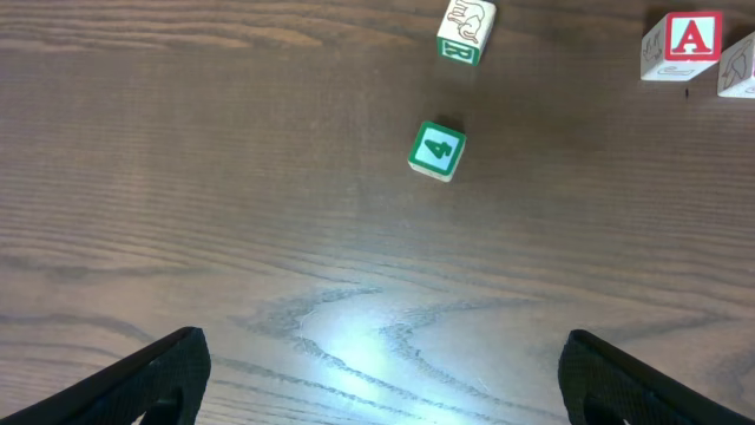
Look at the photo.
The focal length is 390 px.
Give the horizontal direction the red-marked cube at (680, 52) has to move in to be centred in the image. left
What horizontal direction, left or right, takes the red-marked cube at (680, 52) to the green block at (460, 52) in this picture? left
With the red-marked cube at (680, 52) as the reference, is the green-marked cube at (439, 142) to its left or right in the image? left
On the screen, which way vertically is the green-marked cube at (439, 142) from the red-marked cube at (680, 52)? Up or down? down
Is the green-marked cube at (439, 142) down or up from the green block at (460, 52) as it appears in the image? down
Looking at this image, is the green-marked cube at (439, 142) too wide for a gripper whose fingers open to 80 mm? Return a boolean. false
